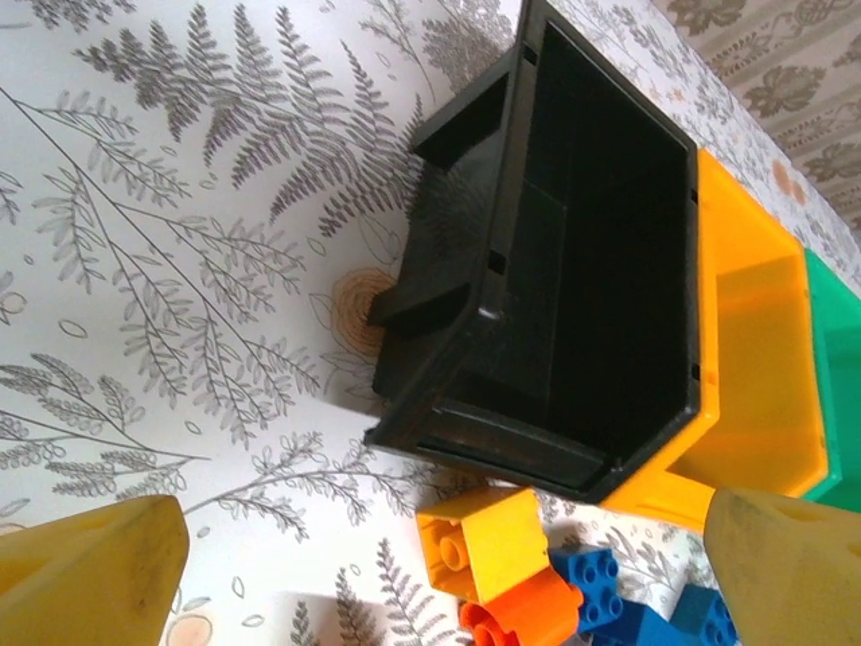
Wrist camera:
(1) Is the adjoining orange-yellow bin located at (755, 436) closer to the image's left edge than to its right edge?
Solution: No.
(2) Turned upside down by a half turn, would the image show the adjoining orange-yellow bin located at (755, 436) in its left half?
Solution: Yes.
